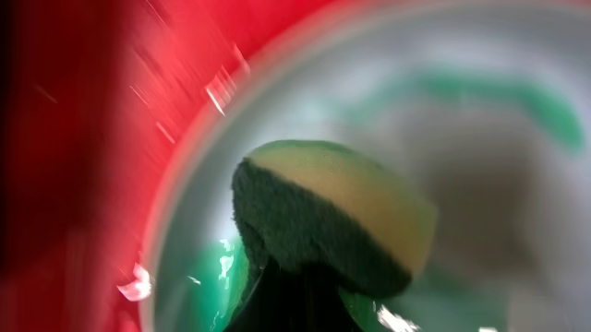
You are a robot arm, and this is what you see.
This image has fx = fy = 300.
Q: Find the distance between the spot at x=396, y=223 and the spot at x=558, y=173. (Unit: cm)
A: Straight-line distance, the spot at x=396, y=223 to the spot at x=558, y=173: 5.9 cm.
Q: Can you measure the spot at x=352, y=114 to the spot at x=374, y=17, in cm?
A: distance from the spot at x=352, y=114 to the spot at x=374, y=17 is roughly 3.0 cm
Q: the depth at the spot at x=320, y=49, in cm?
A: The spot at x=320, y=49 sits 8.9 cm from the camera.
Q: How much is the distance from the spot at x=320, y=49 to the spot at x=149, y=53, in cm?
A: The direct distance between the spot at x=320, y=49 and the spot at x=149, y=53 works out to 5.2 cm.
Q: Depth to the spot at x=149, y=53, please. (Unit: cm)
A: From the lens, the spot at x=149, y=53 is about 9.0 cm away.
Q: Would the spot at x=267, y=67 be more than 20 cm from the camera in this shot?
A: no
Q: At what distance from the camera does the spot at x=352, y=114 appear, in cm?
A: The z-distance from the camera to the spot at x=352, y=114 is 9.2 cm.
